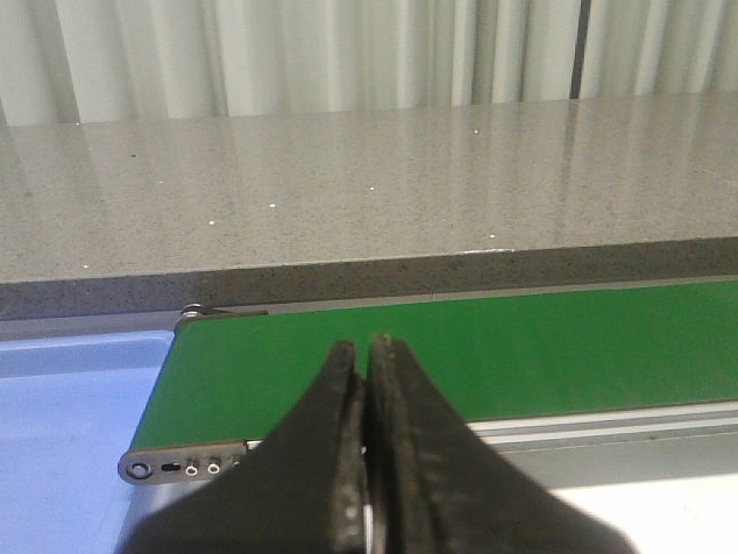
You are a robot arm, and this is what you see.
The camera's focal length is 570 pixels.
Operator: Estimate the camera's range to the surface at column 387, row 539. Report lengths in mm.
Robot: around 86 millimeters
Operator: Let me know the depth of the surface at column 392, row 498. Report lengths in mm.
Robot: around 84 millimeters
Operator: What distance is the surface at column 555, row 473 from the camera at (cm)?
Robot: around 43.3 centimeters
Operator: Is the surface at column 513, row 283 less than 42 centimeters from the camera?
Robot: no
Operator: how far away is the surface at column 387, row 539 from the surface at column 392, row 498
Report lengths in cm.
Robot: around 0.7 centimeters
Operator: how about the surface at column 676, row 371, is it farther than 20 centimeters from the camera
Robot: yes
